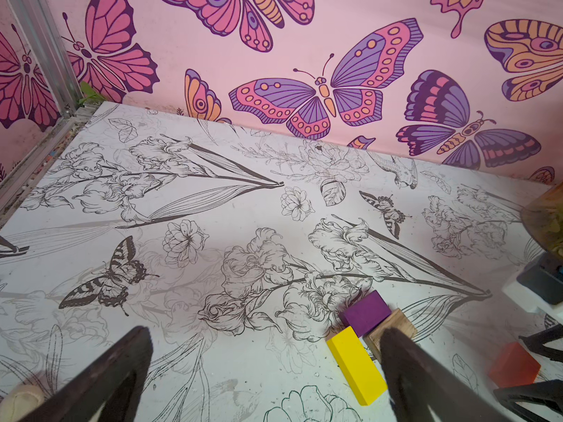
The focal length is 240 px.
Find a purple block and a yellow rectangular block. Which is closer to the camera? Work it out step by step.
Purple block: pixel (370, 309), depth ≈ 28.4 cm
Yellow rectangular block: pixel (366, 380), depth ≈ 23.8 cm
Comparison: 23.8 < 28.4
Closer: yellow rectangular block
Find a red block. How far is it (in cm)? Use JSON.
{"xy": [516, 368], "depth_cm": 27.5}
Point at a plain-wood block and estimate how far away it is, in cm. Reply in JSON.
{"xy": [373, 341], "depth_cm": 26.4}
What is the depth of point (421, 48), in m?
0.40
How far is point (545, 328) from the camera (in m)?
0.33
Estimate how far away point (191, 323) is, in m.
0.25
